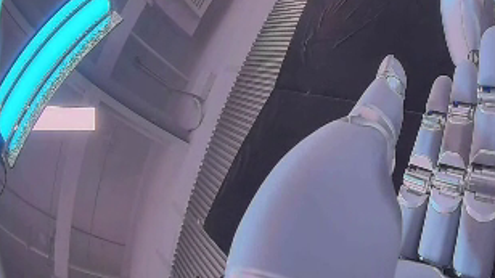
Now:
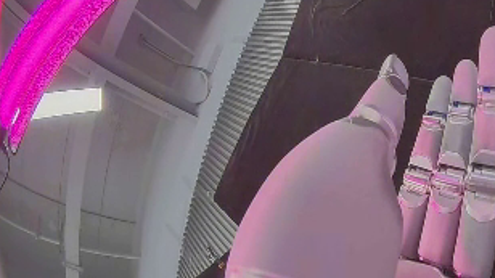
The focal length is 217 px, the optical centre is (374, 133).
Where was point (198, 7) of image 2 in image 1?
[194, 34]
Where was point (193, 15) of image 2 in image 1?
[189, 41]
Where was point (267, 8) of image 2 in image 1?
[261, 39]
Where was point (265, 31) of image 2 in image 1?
[259, 61]
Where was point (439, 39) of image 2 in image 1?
[426, 72]
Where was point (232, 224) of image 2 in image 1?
[221, 253]
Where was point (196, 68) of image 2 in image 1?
[190, 94]
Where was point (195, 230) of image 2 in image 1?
[184, 257]
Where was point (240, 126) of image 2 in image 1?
[231, 155]
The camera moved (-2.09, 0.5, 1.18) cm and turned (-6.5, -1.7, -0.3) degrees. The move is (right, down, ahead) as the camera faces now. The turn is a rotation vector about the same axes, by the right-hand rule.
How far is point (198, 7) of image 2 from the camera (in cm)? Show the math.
Match in image 1: (194, 34)
Lens distortion: too large to triangulate
Estimated depth ≈ 139.9 cm
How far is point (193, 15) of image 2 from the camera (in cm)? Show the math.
Match in image 1: (189, 41)
Lens distortion: too large to triangulate
Estimated depth ≈ 138.2 cm
